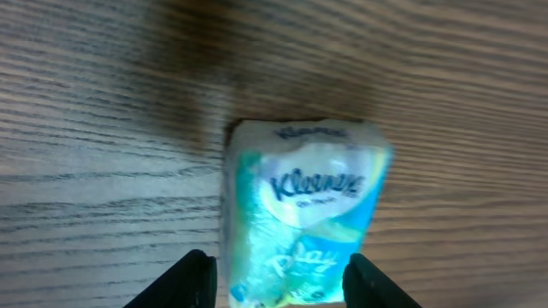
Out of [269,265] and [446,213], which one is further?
[446,213]

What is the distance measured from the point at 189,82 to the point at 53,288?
0.105m

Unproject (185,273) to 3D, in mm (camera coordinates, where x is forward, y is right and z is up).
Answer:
(77, -22, -29)

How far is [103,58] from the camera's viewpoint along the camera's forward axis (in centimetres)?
9.3

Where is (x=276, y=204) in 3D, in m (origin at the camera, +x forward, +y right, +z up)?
(0.097, 0.001, -0.015)

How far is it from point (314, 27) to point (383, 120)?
0.047 meters

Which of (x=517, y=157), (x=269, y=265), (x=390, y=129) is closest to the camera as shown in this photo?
(x=269, y=265)

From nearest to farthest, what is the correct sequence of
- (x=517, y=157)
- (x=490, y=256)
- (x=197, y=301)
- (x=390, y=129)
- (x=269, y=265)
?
1. (x=197, y=301)
2. (x=269, y=265)
3. (x=390, y=129)
4. (x=517, y=157)
5. (x=490, y=256)

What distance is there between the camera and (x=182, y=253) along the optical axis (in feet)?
0.448

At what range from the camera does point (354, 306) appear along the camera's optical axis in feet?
0.279

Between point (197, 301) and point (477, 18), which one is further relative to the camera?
point (477, 18)

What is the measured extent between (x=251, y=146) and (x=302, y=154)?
15 mm

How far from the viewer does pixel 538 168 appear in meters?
0.161

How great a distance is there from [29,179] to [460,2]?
15.9 cm

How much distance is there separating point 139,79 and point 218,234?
0.071 m

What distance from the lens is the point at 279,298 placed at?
0.401ft

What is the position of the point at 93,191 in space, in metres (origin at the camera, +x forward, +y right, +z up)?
(0.113, -0.065, -0.013)

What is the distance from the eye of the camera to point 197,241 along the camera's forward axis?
0.135 m

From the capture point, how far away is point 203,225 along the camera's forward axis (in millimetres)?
132

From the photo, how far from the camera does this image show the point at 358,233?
0.112 m

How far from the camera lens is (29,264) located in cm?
12.3

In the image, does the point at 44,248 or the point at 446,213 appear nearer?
the point at 44,248

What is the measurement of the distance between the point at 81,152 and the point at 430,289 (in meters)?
0.203
